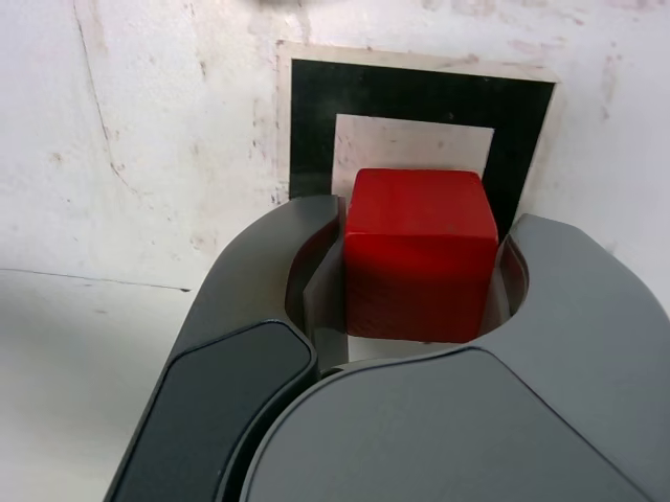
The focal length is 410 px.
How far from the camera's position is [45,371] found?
0.806 ft

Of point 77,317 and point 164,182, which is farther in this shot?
point 77,317

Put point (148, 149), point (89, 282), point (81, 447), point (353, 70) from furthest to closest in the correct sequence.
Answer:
point (81, 447) → point (89, 282) → point (148, 149) → point (353, 70)

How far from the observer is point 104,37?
0.15 metres

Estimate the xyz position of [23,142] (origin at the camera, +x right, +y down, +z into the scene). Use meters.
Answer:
(-0.132, -0.047, 0.173)

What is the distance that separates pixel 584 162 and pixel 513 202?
0.03 m

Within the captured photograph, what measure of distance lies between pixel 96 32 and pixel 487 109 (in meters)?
0.15

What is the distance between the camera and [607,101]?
14.8 centimetres

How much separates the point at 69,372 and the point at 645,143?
31.3 centimetres

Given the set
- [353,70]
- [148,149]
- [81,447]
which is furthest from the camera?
[81,447]

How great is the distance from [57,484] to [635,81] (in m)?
0.43

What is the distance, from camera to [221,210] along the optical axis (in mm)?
183

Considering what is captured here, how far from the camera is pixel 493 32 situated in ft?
0.46

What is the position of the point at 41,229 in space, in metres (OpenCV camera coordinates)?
(-0.140, -0.010, 0.195)

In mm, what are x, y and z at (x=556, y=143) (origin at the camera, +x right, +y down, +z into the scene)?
(87, -42, 157)

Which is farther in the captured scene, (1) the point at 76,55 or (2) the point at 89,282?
(2) the point at 89,282

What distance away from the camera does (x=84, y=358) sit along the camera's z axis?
237 mm

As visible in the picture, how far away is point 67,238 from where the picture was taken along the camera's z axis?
7.73 inches

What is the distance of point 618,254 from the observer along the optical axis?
0.583ft

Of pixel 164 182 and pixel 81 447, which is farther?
pixel 81 447

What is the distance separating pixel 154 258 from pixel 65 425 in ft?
0.53

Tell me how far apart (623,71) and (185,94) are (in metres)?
0.16

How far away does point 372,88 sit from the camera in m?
0.15
